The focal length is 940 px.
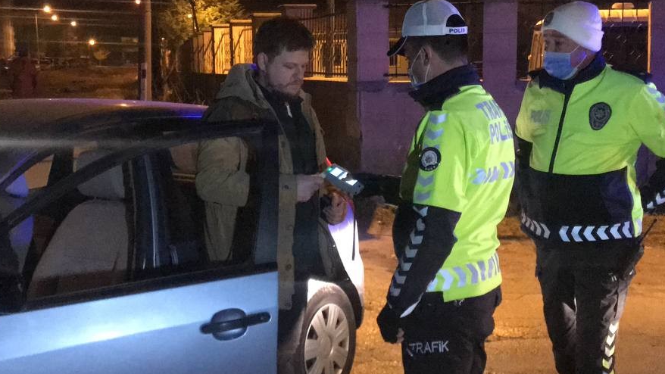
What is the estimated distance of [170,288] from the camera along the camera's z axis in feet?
10.4

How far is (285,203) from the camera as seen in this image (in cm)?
366

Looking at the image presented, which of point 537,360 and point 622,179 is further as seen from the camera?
point 537,360

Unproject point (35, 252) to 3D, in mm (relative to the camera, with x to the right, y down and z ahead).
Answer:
(-1092, 241, 3459)

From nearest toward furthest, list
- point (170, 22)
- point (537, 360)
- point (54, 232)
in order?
point (54, 232) < point (537, 360) < point (170, 22)

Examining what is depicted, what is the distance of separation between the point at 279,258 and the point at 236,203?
293 millimetres

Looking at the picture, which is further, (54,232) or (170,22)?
(170,22)

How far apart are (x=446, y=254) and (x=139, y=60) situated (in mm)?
15391

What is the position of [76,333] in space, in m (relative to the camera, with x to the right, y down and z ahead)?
(-0.80, 0.46, 2.94)

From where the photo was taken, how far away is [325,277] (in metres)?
4.57

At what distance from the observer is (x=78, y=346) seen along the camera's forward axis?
2.93 m

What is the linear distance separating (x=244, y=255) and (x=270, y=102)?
2.69ft

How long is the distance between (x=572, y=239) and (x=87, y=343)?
6.35 feet

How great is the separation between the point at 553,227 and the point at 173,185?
5.04 feet

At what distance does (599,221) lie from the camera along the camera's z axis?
3754 millimetres

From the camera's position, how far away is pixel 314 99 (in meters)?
14.3

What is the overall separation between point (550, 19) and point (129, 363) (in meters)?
2.17

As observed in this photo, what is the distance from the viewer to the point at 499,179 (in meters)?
3.18

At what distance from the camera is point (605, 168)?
12.4 feet

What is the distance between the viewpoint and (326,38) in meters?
13.9

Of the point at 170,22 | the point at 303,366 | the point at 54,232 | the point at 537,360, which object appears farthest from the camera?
the point at 170,22

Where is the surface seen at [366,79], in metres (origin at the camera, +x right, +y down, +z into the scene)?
(0.43, -1.37, 11.92)

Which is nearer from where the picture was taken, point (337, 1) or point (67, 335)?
point (67, 335)
